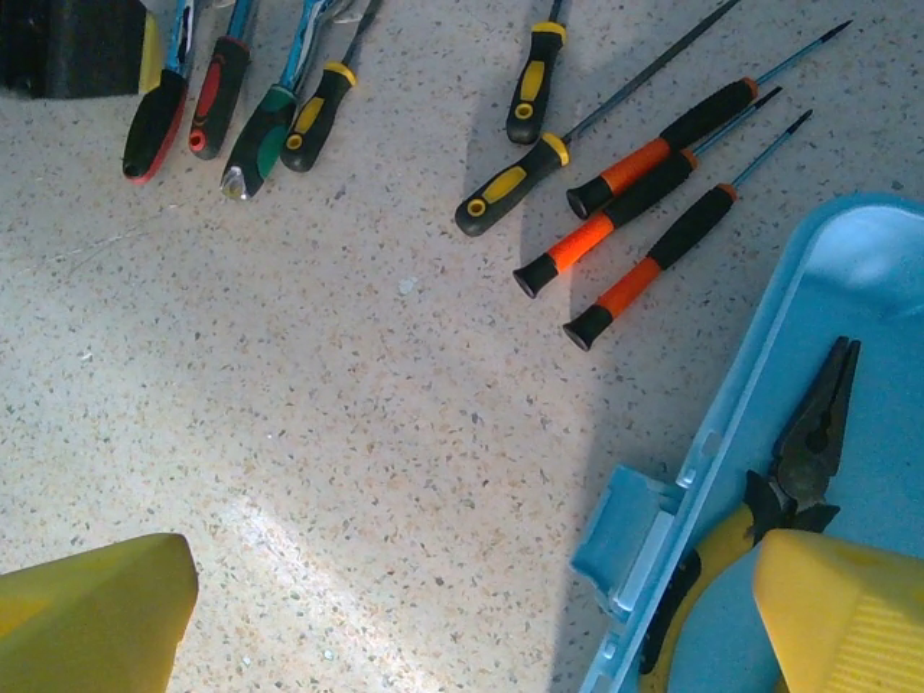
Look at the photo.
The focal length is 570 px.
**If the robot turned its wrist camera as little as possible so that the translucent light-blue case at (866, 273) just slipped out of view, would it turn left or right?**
left

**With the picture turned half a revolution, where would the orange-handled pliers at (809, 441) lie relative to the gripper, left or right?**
left

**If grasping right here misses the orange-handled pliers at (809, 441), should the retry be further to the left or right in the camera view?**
right

